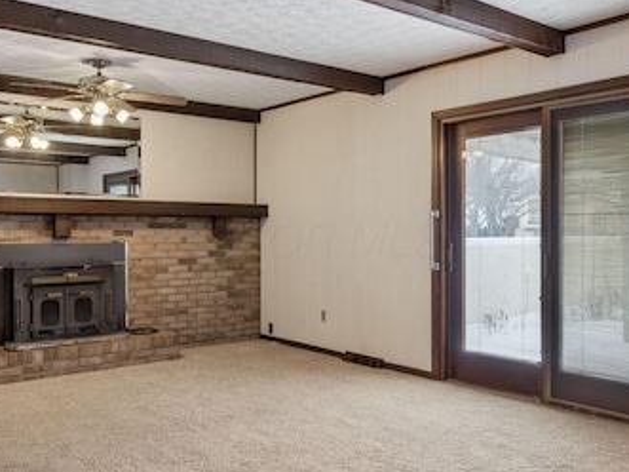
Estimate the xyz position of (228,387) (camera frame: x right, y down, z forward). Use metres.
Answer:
(-0.65, 1.16, 5.12)

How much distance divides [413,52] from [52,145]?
3.31 metres

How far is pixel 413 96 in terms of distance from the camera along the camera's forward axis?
552cm

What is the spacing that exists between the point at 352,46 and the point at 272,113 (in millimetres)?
2463

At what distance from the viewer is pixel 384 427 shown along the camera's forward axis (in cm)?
407

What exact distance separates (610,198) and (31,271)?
185 inches

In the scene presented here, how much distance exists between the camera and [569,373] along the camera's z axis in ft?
14.6

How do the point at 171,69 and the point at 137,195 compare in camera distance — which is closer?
the point at 171,69

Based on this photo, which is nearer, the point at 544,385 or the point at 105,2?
the point at 105,2

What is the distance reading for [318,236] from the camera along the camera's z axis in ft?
21.6

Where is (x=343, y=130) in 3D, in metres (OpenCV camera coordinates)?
(0.27, -0.98, 6.24)

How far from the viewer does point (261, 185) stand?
732cm

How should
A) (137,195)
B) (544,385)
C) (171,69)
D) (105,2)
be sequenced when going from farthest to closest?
(137,195) > (171,69) > (544,385) > (105,2)

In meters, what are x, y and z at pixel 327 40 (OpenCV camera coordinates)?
(0.09, -1.36, 4.67)

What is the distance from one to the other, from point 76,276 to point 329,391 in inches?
104

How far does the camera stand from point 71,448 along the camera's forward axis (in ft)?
12.3

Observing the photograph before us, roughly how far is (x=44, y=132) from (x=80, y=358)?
2.02 meters

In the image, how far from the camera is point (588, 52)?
428cm

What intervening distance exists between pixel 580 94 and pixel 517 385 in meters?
2.07

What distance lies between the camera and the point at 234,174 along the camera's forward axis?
723cm

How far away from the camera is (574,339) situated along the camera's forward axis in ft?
14.5

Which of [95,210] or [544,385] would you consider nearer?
[544,385]

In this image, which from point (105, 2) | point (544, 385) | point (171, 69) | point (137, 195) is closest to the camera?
point (105, 2)
